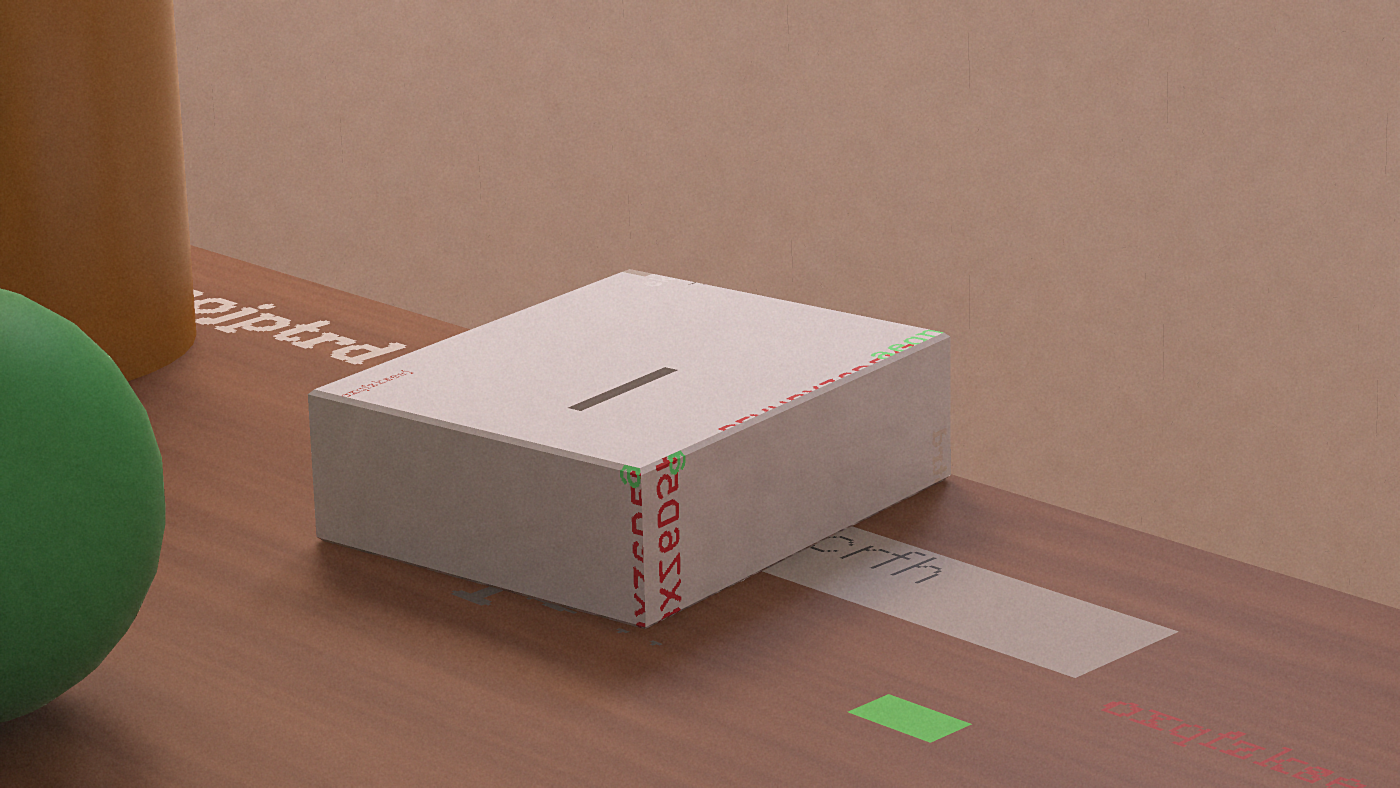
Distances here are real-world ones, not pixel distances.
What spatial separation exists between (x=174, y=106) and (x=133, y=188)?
2.2 centimetres

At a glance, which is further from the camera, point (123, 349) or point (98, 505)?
point (123, 349)

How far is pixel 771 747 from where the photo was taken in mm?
542

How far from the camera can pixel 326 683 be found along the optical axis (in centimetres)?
56.8

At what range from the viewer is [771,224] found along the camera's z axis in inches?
40.83

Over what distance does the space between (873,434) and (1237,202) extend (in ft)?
1.023

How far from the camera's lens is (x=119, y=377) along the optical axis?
0.547m

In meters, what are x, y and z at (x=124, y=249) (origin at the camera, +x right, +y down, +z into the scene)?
(-0.109, -0.027, 0.705)

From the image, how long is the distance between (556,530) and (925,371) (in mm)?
80

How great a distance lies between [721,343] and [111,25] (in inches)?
5.48

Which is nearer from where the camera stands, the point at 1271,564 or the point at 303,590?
the point at 303,590

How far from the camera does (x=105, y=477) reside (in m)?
0.532

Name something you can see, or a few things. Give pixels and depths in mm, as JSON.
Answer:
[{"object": "box", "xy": [631, 443], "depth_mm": 589}]

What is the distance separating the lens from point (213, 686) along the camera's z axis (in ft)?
1.865

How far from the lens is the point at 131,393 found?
0.549m

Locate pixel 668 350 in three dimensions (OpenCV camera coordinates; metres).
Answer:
(-0.005, -0.007, 0.634)

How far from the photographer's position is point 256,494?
0.650 m

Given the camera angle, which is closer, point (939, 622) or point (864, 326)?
point (939, 622)
